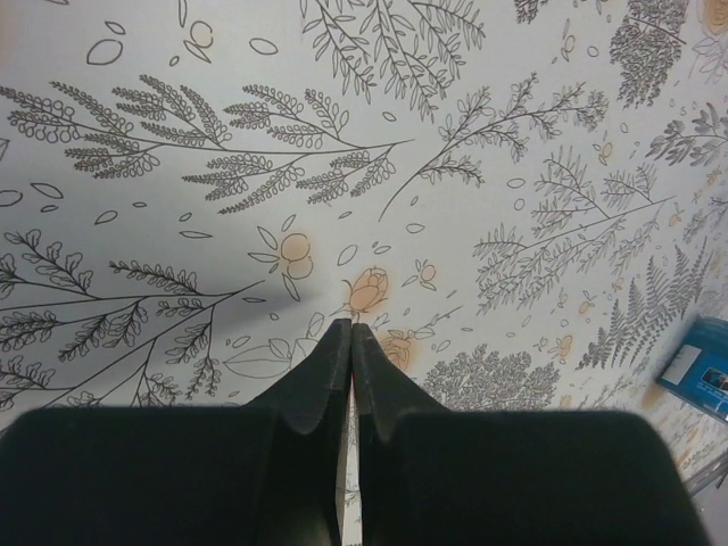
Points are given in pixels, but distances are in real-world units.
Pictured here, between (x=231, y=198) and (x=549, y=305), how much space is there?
191mm

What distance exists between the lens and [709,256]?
0.342m

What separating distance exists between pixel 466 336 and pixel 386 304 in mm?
59

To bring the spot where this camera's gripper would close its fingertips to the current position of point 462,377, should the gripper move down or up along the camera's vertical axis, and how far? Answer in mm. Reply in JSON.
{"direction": "down", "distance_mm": 34}

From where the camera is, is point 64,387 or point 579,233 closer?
point 64,387

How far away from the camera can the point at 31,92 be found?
101 mm

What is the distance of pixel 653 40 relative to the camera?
0.676ft

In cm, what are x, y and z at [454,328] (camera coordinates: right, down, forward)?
(4.7, 2.4, 21.3)

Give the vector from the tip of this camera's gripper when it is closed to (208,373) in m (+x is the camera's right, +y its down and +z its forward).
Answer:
(-0.049, 0.015, 0.004)

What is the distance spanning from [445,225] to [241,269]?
8.5 cm

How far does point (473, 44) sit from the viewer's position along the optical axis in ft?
0.513

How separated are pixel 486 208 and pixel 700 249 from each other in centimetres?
24.2

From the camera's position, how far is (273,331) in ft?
0.527

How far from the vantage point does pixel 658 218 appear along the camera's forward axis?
0.276 meters

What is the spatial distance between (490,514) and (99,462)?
2.7cm

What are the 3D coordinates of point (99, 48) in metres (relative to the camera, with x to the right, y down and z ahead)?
(-0.060, -0.054, 0.104)

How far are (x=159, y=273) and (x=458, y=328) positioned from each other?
0.139 meters

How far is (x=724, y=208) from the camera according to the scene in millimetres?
321

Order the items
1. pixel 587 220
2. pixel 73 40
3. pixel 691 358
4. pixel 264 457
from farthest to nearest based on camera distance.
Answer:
pixel 691 358 > pixel 587 220 > pixel 73 40 > pixel 264 457

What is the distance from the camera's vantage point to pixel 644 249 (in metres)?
0.282

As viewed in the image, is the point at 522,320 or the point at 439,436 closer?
the point at 439,436

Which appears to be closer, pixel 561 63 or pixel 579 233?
pixel 561 63

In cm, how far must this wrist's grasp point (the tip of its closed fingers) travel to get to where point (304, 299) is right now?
2.3

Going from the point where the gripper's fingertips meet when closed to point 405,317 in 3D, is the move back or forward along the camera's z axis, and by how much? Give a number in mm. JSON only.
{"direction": "forward", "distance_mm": 44}

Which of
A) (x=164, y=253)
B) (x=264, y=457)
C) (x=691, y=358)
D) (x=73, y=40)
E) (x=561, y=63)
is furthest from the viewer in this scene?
(x=691, y=358)

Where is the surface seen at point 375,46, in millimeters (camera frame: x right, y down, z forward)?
(6, -72, 138)

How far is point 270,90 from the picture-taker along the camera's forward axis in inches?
5.01
